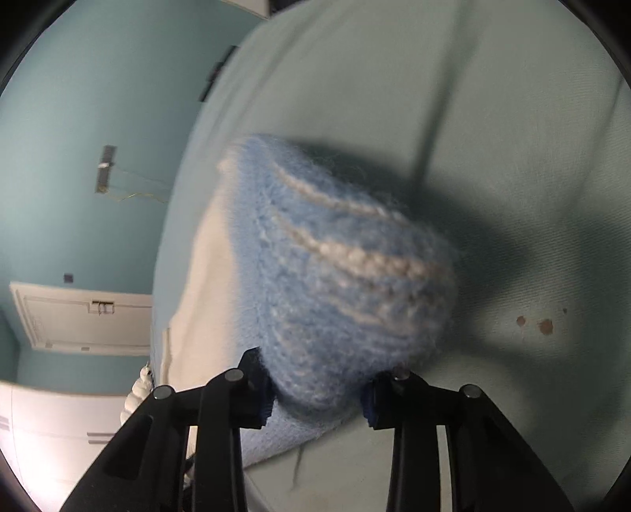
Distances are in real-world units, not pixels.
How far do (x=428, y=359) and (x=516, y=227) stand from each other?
7.7cm

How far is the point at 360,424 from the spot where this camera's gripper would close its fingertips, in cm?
6.8

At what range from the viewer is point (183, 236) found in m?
0.464

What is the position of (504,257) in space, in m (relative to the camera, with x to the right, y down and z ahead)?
(0.084, -0.006, 0.083)

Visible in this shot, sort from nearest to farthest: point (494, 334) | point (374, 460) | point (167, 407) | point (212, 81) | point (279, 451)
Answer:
point (167, 407) < point (494, 334) < point (374, 460) < point (279, 451) < point (212, 81)

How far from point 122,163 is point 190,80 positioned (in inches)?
28.06

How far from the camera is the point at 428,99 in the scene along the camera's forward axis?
0.355ft

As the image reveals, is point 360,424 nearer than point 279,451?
Yes

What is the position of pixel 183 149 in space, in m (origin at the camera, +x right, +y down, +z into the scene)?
(-0.877, -0.822, 1.337)

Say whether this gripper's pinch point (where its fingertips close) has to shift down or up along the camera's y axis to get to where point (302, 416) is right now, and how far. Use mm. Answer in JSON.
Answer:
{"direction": "down", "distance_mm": 24}

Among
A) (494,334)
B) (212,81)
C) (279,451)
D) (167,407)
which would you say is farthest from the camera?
(212,81)

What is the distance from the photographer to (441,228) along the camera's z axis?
0.353 feet

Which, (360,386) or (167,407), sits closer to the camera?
(167,407)

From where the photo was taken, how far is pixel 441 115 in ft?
0.339

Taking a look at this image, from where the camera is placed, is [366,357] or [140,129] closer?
[366,357]

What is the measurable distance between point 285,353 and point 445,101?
154 millimetres

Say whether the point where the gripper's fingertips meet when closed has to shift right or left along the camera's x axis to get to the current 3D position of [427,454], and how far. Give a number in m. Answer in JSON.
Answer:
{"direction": "right", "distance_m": 0.029}

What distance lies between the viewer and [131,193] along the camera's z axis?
4.318 ft

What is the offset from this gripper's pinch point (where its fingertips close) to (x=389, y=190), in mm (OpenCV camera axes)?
(43, -83, 2)

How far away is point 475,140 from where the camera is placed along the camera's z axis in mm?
90

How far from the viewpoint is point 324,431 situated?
0.149 metres

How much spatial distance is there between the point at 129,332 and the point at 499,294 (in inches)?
108.40

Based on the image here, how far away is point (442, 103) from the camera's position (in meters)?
0.101

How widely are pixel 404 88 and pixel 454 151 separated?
63 millimetres

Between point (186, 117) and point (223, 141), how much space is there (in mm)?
1348

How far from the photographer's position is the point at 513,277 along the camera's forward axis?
0.078 meters

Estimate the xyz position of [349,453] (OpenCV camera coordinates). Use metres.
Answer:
(0.025, 0.127, 0.132)
